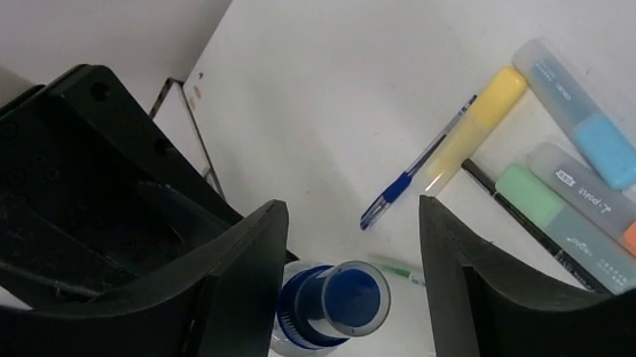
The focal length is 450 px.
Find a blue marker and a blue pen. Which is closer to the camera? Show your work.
Blue marker: at (610, 152), depth ~ 26.0 cm
Blue pen: at (401, 184), depth ~ 37.6 cm
Comparison: 26.0 < 37.6
Answer: blue marker
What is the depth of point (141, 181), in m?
0.194
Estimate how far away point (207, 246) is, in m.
0.102
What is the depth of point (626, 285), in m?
0.248
